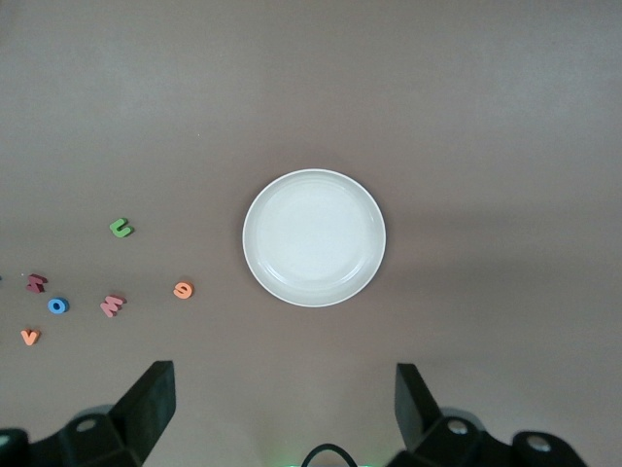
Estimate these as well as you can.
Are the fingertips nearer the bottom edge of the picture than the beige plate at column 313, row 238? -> yes
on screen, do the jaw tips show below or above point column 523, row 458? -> above
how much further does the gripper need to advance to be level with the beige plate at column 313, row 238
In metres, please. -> 0.383 m
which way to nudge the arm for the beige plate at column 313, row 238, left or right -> right
